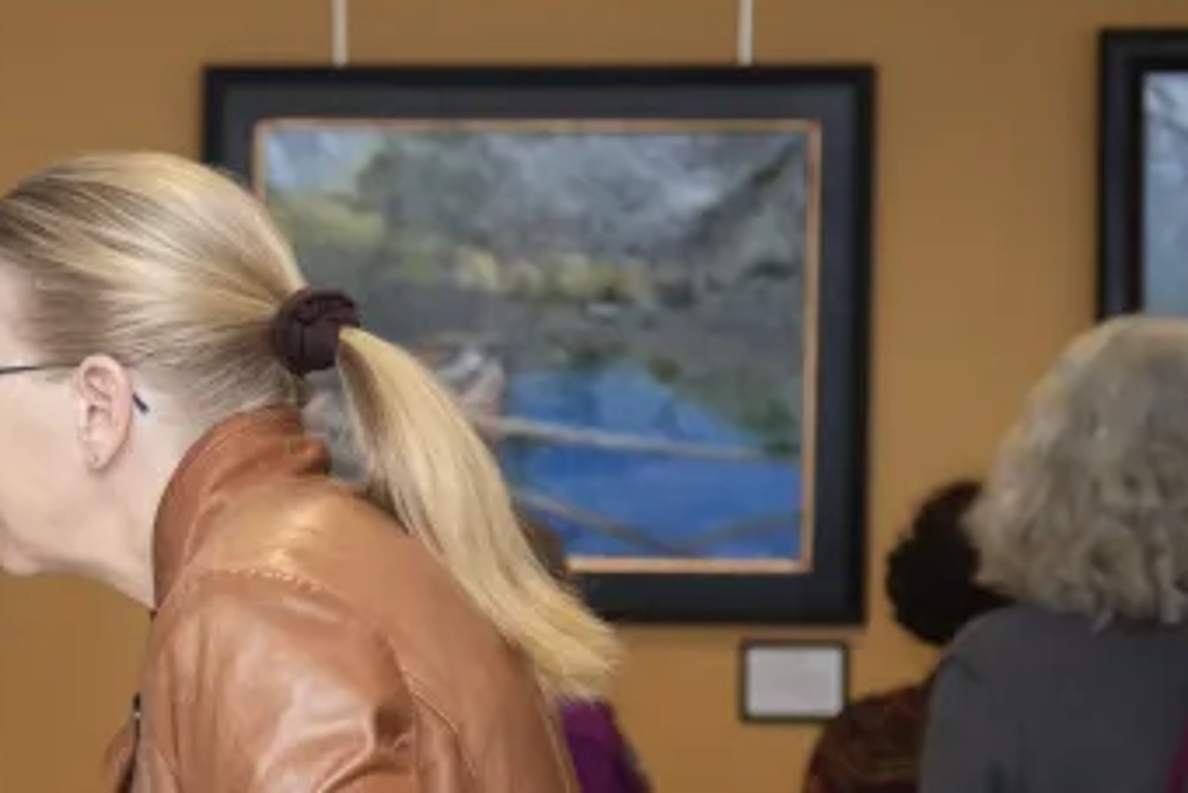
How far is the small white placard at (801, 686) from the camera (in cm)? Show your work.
Endpoints: (737, 681), (850, 681)
True size ~ 23.0 cm
Size in the image = 850 - 737 = 113 px
Focal length ~ 4600 px
Distance = focal length * true size / size in the image = 4600 * 23.0 / 113 = 936.3 cm
